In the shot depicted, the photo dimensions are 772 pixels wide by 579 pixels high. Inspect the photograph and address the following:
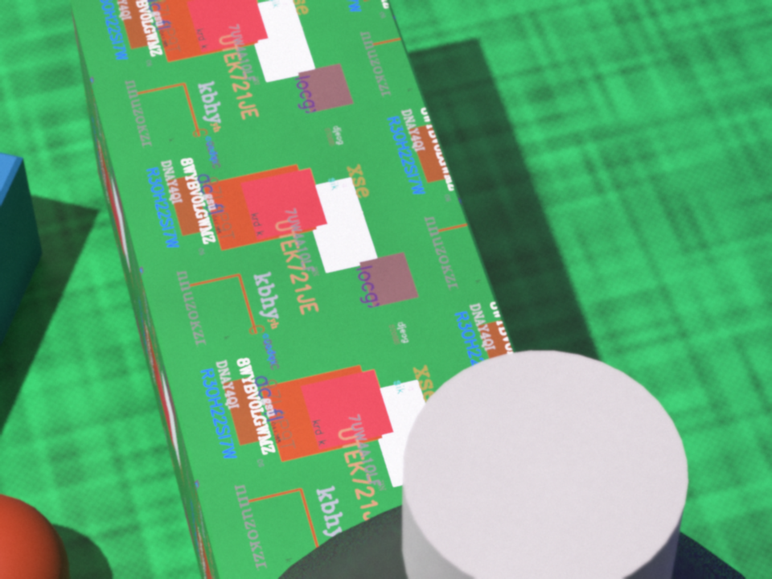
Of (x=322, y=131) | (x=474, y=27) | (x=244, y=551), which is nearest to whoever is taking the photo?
(x=244, y=551)

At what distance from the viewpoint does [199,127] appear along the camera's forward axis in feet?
1.949

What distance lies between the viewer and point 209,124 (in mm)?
595

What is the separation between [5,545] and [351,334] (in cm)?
9.3

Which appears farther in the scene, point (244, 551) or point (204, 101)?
point (204, 101)

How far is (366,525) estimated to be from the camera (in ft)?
1.057

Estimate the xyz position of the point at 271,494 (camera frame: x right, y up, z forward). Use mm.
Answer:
(-25, -44, 535)

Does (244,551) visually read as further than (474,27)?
No

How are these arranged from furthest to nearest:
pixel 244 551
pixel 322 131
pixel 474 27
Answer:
pixel 474 27 → pixel 322 131 → pixel 244 551

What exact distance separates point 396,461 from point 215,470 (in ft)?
0.129

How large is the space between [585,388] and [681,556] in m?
0.034

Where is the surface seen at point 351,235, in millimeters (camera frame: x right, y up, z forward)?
(-8, 13, 575)

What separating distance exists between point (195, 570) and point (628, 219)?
0.155 metres

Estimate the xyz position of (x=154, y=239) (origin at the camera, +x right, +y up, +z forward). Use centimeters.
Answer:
(-5.4, 1.2, 57.5)

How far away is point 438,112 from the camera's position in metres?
0.689

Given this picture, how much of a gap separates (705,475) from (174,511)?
0.436 feet

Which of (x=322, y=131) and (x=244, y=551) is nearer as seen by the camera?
(x=244, y=551)

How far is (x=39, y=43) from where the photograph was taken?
2.312 feet

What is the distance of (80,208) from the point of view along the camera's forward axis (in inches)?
26.41

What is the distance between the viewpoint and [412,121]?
0.595 m

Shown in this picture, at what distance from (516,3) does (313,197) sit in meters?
0.154

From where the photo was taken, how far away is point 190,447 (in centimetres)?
54.2

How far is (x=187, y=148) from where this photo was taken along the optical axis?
1.937 ft
